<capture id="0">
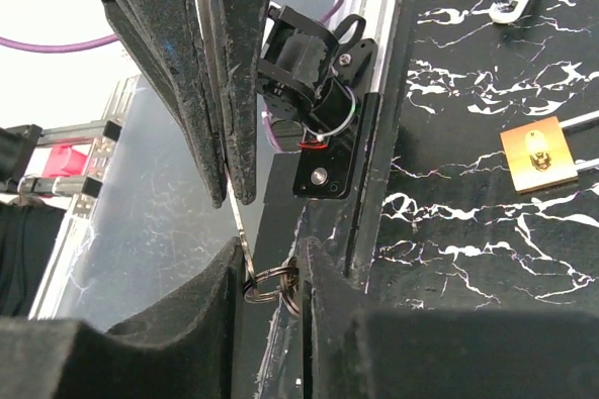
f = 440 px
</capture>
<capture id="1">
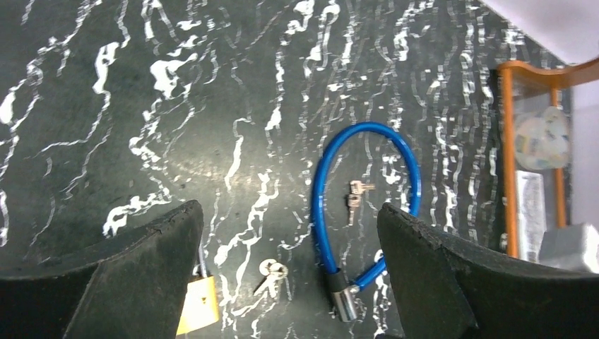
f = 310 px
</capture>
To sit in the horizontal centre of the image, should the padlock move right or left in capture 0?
Left.
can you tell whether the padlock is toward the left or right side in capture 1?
Left.
